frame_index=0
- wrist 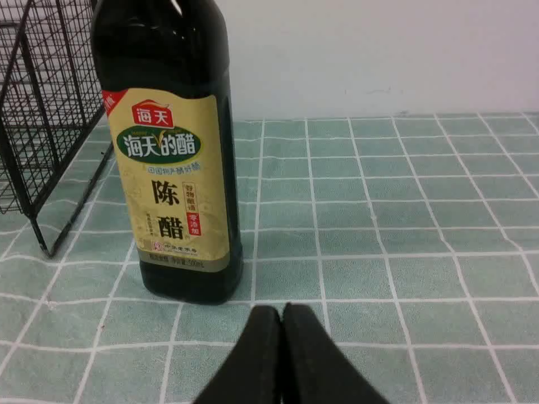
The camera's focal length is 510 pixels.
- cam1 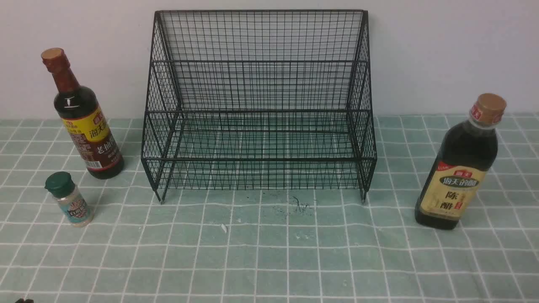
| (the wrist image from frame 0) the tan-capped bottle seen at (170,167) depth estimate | 27 cm. |
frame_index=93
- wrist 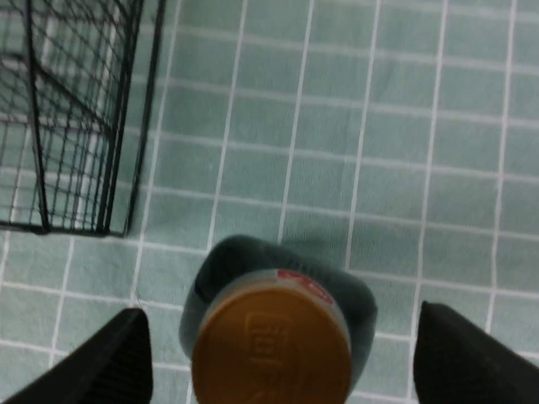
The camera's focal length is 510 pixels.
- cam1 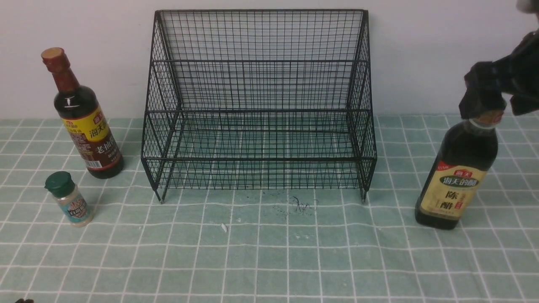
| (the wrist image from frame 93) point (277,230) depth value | 36 cm. |
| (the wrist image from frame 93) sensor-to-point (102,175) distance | 36 cm. |
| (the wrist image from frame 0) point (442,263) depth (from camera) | 37 cm. |
